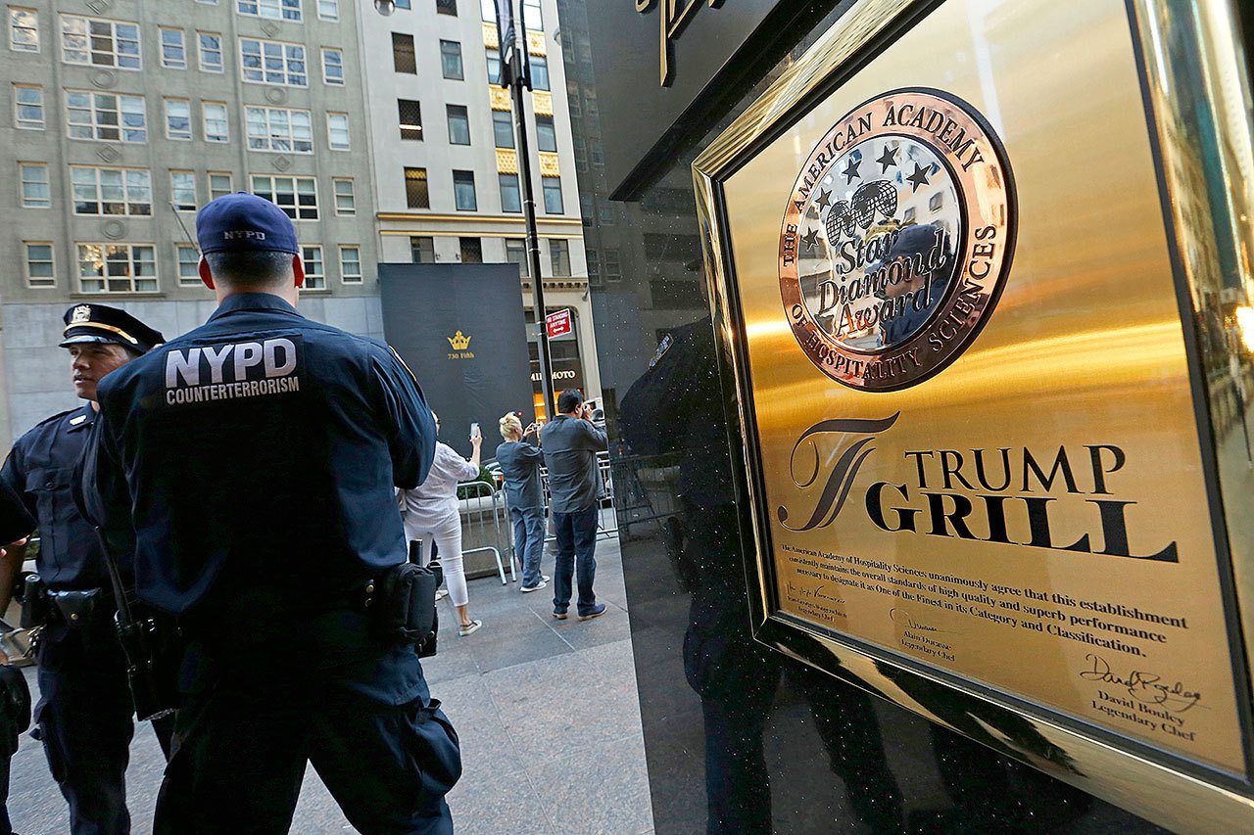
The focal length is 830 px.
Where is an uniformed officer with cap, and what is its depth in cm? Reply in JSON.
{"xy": [274, 549], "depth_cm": 140.5}
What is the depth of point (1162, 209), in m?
0.643
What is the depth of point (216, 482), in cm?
139.9
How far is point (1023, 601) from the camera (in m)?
0.751
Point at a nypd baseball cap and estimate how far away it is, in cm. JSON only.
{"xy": [243, 226], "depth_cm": 159.1}
